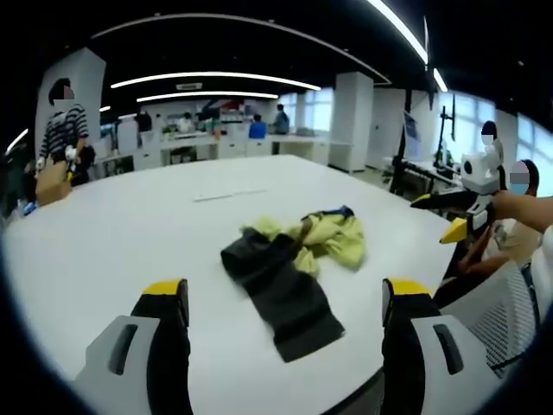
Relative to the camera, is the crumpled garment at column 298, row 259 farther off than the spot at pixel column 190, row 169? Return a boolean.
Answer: false
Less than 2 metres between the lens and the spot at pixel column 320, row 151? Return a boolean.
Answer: false
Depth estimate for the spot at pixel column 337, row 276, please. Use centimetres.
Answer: Roughly 28.2 centimetres from the viewpoint.
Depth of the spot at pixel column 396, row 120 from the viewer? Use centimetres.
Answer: 366.6 centimetres from the camera.
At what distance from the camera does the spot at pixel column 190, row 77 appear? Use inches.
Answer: Roughly 161.4 inches.
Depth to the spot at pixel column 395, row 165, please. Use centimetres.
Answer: It's roughly 81.8 centimetres from the lens.
